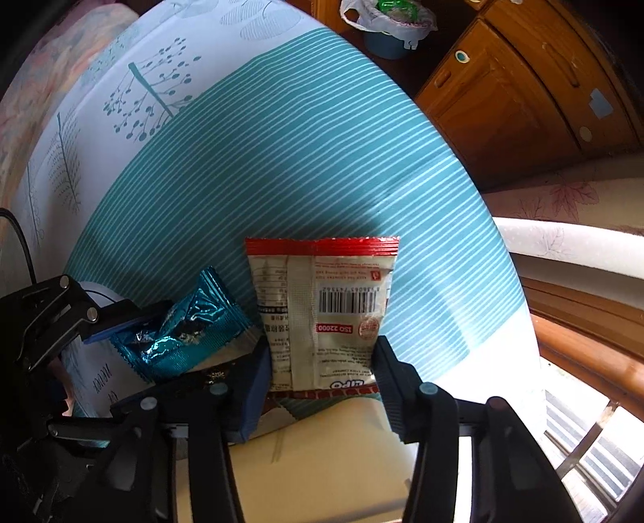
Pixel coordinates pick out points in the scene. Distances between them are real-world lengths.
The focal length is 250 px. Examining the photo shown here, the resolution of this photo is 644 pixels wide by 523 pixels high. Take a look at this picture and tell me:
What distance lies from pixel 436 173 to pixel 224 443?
160 millimetres

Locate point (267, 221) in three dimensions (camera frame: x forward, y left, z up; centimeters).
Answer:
(12.8, 3.0, 3.0)

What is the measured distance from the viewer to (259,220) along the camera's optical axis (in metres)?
0.128

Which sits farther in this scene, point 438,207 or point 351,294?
point 438,207

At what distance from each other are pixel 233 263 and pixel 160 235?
0.054m

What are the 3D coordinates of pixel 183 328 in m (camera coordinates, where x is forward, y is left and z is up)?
(0.104, 0.067, -0.025)

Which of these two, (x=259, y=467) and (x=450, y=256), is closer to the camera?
(x=259, y=467)

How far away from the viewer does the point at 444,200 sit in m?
0.127

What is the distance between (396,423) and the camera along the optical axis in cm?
7.3

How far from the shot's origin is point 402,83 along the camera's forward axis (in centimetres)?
64.8

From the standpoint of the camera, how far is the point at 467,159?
1.885 feet

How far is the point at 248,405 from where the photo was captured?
0.073 metres

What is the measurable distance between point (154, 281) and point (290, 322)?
3.84 inches

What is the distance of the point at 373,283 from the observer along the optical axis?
0.341 feet

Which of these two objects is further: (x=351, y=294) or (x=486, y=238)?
(x=486, y=238)

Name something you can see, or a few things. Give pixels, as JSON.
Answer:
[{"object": "bin", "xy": [386, 28]}]

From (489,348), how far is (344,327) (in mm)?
121

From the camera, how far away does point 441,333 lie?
0.141m
